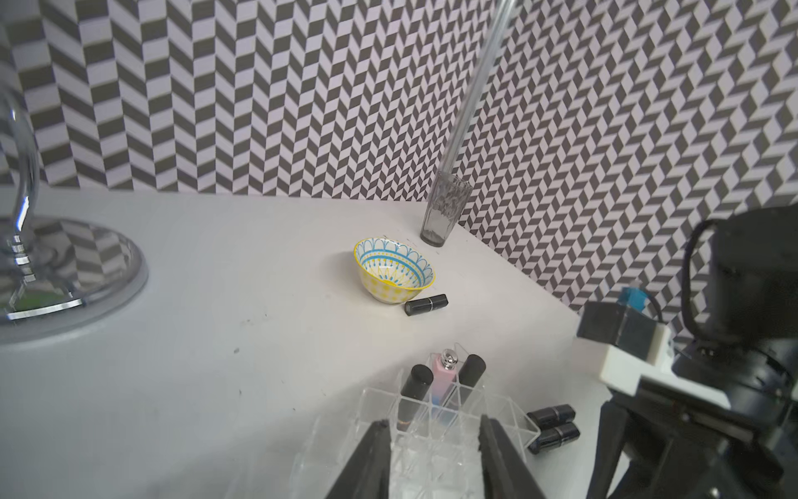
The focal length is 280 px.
In order to align with the bowl seen at 397,272, should the arm translate left or right?
It's left for the bowl seen at 397,272.

find the forward offset of the bowl seen at 397,272 from the fingertips along the approach axis
[centimetres]
Approx. 33.6cm.

